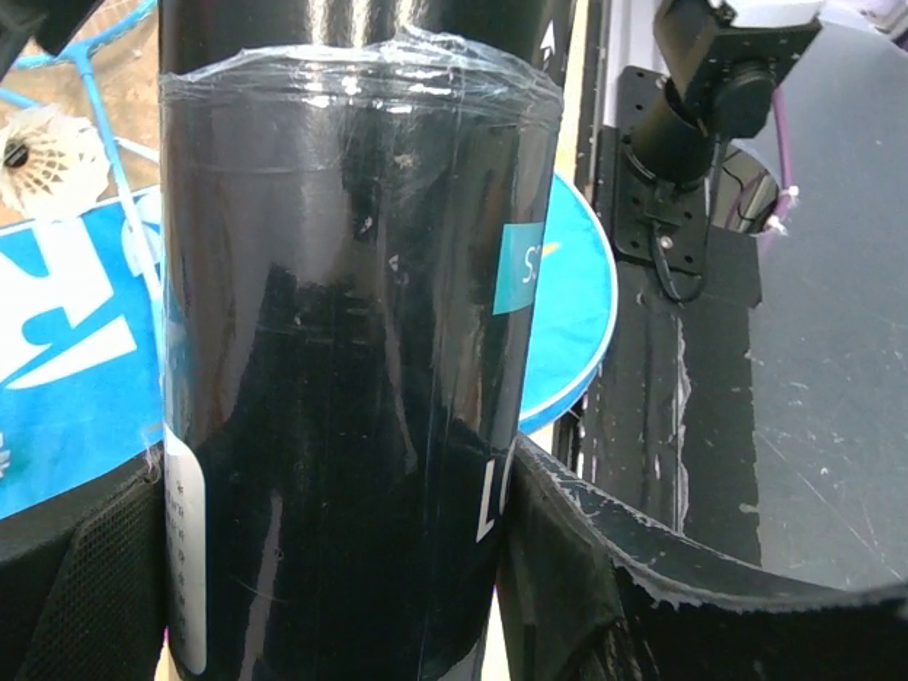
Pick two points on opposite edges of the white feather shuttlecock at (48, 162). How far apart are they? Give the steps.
Physical size: about 6.6 cm
Edges: (24, 109), (73, 216)
Size in pixels = sqrt((73 - 24)^2 + (216 - 109)^2) = 118 px
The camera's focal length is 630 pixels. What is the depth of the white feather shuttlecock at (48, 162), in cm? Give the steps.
Depth = focal length * physical size / size in pixels = 630 * 6.6 / 118 = 35.2 cm
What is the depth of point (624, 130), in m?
0.491
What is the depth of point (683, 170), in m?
0.448
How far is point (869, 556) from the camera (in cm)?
36.3
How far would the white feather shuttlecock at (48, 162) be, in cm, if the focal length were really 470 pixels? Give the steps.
Depth = focal length * physical size / size in pixels = 470 * 6.6 / 118 = 26.3 cm
